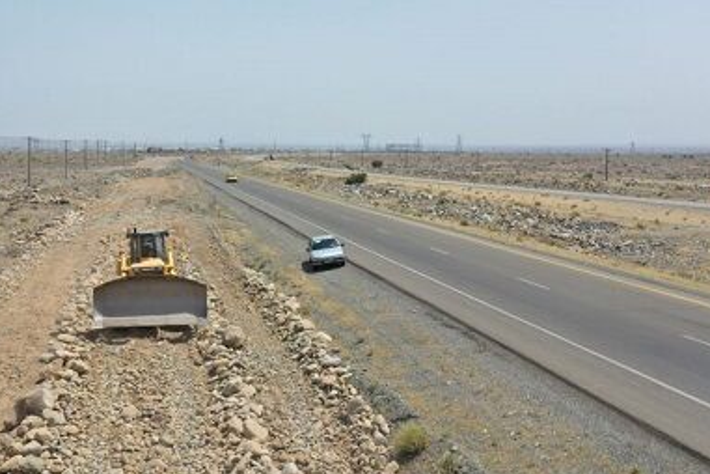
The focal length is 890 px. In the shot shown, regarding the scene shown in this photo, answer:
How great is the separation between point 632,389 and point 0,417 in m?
12.2

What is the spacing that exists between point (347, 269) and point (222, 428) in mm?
20728

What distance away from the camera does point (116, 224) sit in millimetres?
47779

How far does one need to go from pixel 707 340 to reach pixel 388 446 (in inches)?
451

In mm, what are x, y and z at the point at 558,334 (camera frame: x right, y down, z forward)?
(5166, 2502, 23335)

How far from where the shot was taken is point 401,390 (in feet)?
59.5

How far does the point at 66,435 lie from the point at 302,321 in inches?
424

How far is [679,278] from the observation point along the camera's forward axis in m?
36.7

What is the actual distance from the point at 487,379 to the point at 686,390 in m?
3.81

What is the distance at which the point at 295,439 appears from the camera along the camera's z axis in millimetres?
15648

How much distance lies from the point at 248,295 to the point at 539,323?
10.1 metres

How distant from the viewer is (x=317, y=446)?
1544cm

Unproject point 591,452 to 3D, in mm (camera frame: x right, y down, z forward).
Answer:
(3699, 3385, 14419)

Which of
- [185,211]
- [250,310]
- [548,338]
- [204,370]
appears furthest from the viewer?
[185,211]

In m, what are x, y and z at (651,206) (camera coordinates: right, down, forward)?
(24.00, -2.52, 74.73)

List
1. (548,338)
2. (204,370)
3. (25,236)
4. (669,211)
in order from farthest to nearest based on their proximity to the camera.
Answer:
(669,211)
(25,236)
(548,338)
(204,370)

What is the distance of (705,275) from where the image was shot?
39989 millimetres

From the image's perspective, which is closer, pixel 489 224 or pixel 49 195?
pixel 489 224

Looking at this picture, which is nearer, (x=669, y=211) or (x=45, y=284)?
(x=45, y=284)

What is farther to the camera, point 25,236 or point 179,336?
point 25,236

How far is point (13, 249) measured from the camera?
38107mm

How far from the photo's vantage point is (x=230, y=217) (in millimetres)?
58379

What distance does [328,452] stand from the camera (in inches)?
600
